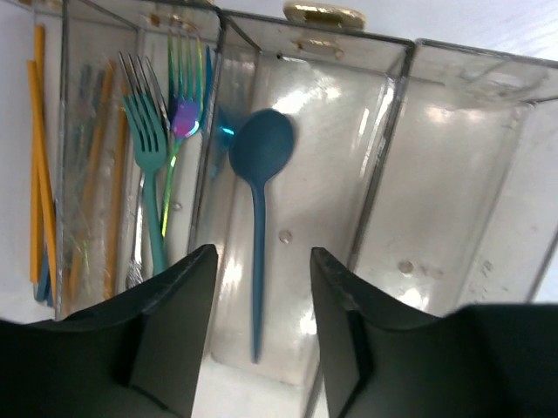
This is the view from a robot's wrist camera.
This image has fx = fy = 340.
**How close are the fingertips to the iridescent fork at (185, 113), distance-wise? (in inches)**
4.6 inches away.

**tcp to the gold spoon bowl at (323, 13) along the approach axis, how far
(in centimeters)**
8.6 centimeters.

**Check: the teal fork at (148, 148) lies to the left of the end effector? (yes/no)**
Yes

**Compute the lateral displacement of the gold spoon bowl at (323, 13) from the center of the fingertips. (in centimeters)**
Around 2.6 centimeters to the right.

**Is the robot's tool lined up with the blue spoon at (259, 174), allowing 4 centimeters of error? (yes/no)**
Yes

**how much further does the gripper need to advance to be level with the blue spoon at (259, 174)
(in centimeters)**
About 7.1 centimeters along the axis.

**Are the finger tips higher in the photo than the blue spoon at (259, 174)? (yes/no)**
No.

